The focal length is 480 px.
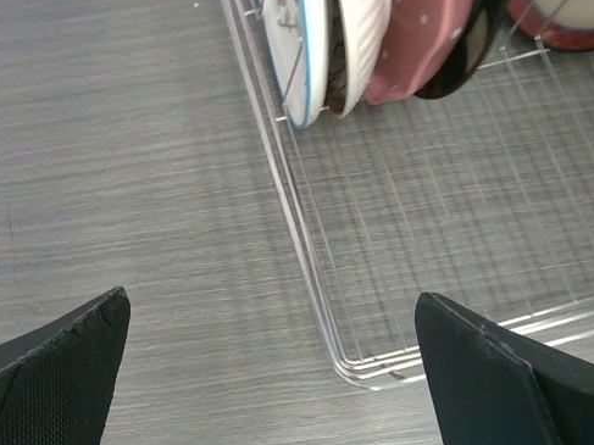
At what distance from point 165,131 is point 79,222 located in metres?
0.102

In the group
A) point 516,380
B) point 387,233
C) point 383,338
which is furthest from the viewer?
point 387,233

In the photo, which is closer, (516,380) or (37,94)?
(516,380)

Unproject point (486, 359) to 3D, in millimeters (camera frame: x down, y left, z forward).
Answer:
(29, -40, 102)

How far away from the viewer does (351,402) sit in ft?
1.062

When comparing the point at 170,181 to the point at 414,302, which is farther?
the point at 170,181

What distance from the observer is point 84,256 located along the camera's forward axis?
0.368 metres

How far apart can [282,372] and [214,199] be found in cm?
14.4

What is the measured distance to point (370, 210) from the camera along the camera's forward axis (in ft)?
1.213

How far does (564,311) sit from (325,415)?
185 mm

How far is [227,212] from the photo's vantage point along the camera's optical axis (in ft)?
1.232

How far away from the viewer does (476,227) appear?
1.186 ft

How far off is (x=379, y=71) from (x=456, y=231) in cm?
13.0

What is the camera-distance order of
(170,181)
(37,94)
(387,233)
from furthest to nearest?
(37,94) > (170,181) > (387,233)

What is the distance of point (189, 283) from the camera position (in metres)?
0.357

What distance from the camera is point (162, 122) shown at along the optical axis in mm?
406

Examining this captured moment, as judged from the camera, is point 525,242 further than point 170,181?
No

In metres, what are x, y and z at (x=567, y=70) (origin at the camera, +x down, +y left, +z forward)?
(-0.127, -0.225, 0.405)

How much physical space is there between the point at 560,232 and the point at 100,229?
35.2 cm

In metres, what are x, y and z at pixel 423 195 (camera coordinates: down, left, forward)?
(-0.020, -0.097, 0.372)

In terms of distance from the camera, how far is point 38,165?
1.305 ft

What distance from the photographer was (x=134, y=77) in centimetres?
42.3

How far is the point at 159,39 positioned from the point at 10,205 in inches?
7.63
